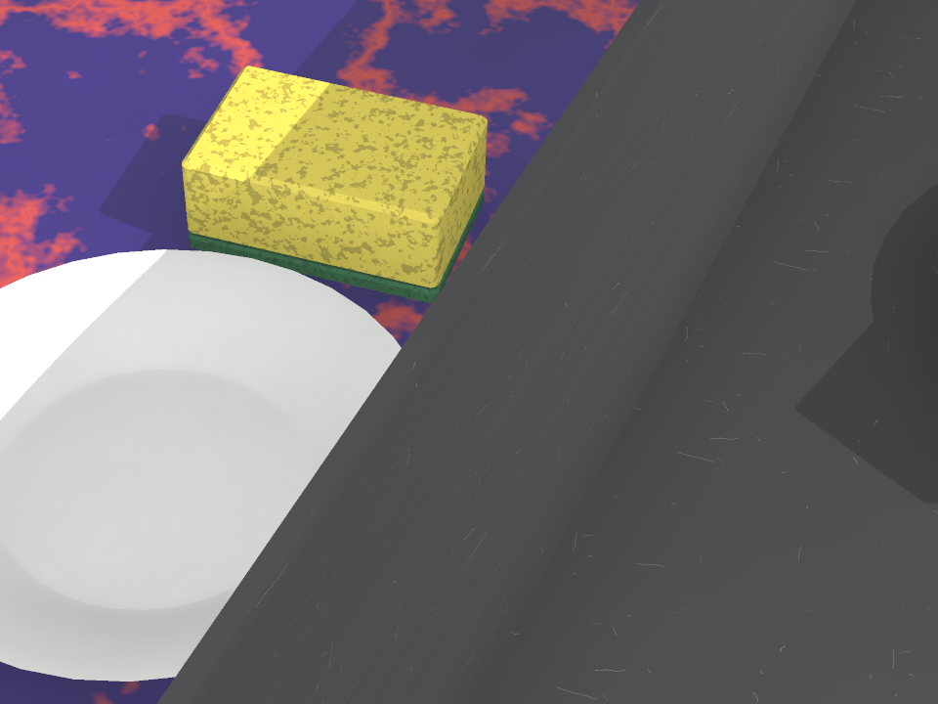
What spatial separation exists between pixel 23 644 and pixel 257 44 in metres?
0.296

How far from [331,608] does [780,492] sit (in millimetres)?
234

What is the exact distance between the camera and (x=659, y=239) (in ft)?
1.798

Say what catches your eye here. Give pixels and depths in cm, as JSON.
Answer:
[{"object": "sponge", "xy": [336, 183], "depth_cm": 61.2}]

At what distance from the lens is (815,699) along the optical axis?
52.0cm

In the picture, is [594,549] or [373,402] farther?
[594,549]

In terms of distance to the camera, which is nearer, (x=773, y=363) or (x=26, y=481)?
(x=26, y=481)

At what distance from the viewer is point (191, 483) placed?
566mm

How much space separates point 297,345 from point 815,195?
0.646ft

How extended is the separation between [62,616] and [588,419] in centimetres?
15.6

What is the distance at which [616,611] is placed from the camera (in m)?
0.539

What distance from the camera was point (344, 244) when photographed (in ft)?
2.036

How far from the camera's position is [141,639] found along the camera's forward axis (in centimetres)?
51.6

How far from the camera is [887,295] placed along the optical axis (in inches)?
24.97

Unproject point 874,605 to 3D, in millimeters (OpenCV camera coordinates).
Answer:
(115, 72, 543)

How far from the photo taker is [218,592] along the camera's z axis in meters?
0.538

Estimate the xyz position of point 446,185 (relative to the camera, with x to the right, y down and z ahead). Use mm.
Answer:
(-7, -53, 613)

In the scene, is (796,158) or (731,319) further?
(796,158)
